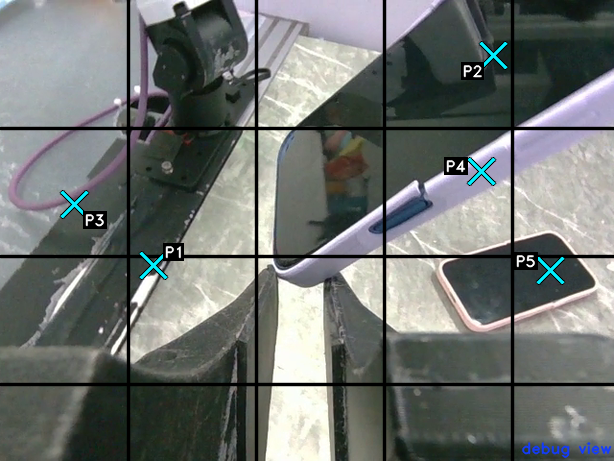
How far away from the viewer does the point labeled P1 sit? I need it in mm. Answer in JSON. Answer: {"answer_mm": 389}
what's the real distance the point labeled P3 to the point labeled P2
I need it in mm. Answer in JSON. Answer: {"answer_mm": 422}
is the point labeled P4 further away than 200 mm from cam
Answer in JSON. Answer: {"answer": false}
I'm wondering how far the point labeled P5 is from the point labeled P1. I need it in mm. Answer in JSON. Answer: {"answer_mm": 381}
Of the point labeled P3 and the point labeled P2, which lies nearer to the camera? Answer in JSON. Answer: {"answer": "point labeled P2"}
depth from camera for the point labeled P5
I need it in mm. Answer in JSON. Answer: {"answer_mm": 400}
